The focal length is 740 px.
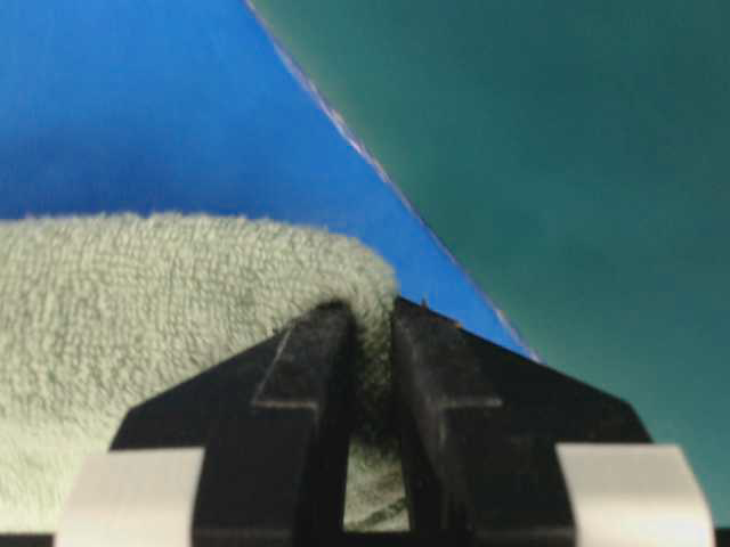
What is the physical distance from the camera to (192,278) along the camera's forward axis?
151mm

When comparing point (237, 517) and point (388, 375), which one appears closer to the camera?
point (237, 517)

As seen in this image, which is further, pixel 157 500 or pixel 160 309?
pixel 160 309

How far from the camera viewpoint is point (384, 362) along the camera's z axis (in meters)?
0.14

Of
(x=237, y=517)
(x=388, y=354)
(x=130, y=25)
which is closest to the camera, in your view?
(x=237, y=517)

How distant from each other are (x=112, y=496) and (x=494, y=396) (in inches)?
1.82

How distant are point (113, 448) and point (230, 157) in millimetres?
209

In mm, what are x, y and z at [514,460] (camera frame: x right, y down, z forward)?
(16, 19, 79)

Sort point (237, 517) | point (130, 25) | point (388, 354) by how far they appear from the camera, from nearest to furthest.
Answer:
point (237, 517)
point (388, 354)
point (130, 25)

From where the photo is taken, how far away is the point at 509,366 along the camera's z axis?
0.10m

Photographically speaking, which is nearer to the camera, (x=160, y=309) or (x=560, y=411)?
(x=560, y=411)

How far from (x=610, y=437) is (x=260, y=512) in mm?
39

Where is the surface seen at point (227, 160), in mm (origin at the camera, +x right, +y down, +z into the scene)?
(-50, -47, 278)

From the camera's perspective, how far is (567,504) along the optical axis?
7.7 centimetres

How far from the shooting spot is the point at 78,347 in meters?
0.15

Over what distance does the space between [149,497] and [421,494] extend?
4.7 centimetres

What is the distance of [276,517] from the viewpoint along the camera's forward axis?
7.8cm

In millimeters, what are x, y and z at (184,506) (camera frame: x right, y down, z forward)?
(-18, 23, 77)

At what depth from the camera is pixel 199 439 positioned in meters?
0.08

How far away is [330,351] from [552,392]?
0.121 ft

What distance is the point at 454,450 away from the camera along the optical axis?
8.4 cm

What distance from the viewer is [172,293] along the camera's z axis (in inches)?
5.97

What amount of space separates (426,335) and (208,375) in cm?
3.7
